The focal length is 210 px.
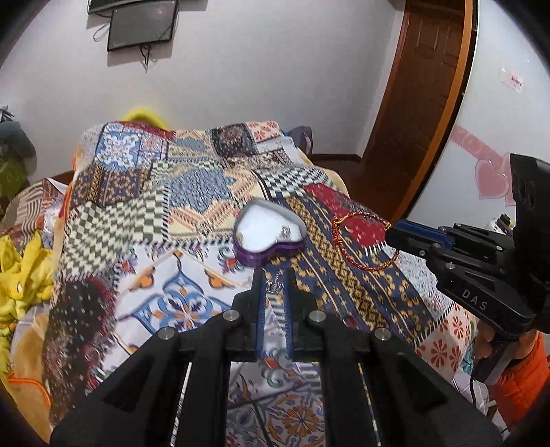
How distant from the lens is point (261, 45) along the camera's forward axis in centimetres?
103.1

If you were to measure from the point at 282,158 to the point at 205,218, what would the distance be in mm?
458

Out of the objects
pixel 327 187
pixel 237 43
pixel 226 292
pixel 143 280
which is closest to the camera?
pixel 143 280

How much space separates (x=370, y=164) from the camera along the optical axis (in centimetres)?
201.4

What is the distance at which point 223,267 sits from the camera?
0.861 ft

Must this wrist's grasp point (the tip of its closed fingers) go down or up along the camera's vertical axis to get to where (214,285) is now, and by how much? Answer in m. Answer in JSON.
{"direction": "down", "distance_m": 0.042}

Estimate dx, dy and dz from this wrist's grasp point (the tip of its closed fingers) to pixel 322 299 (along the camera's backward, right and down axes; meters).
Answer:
(-0.106, 0.057, 0.058)

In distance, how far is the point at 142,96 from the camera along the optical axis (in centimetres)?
93.4

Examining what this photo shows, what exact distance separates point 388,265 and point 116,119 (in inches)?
59.71

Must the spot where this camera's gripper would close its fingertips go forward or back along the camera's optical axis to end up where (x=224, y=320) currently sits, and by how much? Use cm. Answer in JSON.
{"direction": "back", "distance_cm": 5.4}

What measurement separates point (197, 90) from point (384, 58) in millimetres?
1762

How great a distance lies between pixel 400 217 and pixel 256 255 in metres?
1.239

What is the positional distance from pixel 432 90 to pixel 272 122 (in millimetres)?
1550

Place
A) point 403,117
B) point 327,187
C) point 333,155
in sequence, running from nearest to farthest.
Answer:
point 327,187, point 403,117, point 333,155

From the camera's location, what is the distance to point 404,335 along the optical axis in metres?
0.198

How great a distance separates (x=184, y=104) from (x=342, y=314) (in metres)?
1.404

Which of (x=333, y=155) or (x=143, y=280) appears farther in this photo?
(x=333, y=155)

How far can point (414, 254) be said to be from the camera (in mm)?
138

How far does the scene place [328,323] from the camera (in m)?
0.073

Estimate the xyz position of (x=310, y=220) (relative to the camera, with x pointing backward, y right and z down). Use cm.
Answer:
(-34.3, 5.7, -0.2)

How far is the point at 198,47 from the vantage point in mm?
887

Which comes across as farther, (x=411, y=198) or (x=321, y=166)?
(x=321, y=166)

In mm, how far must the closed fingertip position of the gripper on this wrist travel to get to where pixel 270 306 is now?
116

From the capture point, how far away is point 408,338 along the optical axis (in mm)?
193

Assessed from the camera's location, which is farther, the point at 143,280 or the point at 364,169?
the point at 364,169

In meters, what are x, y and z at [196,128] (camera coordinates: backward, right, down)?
(-1.269, -0.537, -0.632)

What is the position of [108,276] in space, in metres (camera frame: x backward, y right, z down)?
(-0.210, -0.224, 0.073)
